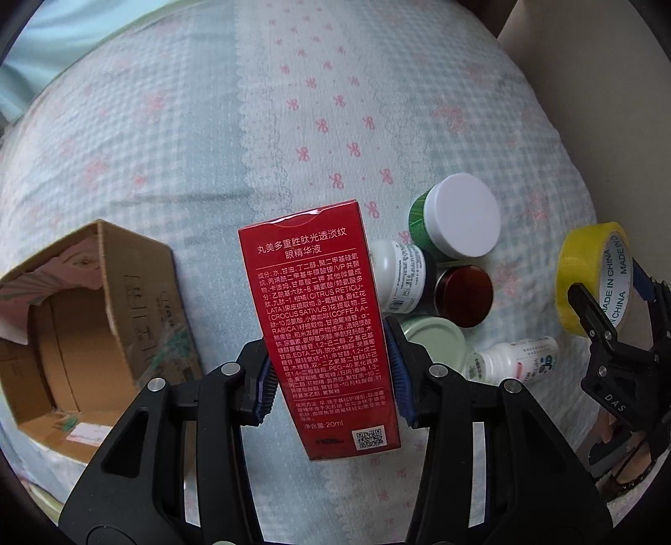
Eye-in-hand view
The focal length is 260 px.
**Question:** Can you measure the red carton @ (321, 319) to the white-and-black jar @ (399, 279)?
**Answer:** 102 mm.

**Question:** Need depth of the white lid @ (457, 222) from the camera.
**Answer:** 181 mm.

**Question:** Depth to the spot at (276, 41), please.
**Answer:** 239 mm.

**Question:** Depth check: is the white-and-black jar @ (399, 279) in front of the red carton @ (321, 319) from the camera's point of view? Answer yes or no.
**Answer:** No.

**Question:** Tell me: the bedspread @ (294, 126) or the pale green lid @ (434, 346), which is nearer the camera?
**Answer:** The pale green lid.

**Question:** From where this photo was taken, how far away is the spot at (380, 196)?
**Answer:** 229 mm.

**Question:** Checking: how far is the dark red lid @ (464, 296) from my camera right now?
**Answer:** 190 mm.

**Question:** please estimate depth for the small white bottle @ (516, 361)
**Answer:** 183 mm.

